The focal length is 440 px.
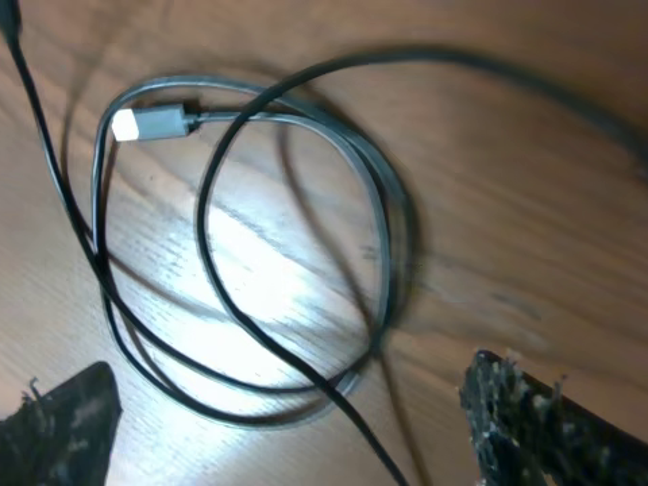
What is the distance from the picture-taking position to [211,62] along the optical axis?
187 millimetres

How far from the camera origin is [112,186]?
0.713 ft

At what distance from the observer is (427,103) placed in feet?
0.562

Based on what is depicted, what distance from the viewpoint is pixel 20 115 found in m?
0.220

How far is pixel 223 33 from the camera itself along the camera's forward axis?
0.600ft

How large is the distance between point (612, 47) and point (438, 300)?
0.351 ft

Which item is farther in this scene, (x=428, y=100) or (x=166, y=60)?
(x=166, y=60)

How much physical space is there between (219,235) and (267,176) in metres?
0.039

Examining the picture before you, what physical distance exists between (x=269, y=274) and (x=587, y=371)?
0.448ft

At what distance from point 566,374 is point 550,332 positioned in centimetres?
1.9

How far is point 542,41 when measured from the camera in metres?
0.158

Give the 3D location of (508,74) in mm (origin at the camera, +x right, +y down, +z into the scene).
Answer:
(65, -60, 163)

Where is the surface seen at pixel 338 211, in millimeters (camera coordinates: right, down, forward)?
(6, -14, 191)

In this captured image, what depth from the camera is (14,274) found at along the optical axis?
0.832 feet

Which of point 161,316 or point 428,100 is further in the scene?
point 161,316

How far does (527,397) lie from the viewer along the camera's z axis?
8.1 cm

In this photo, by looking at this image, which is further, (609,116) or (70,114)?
(70,114)

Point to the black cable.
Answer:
[204,203]
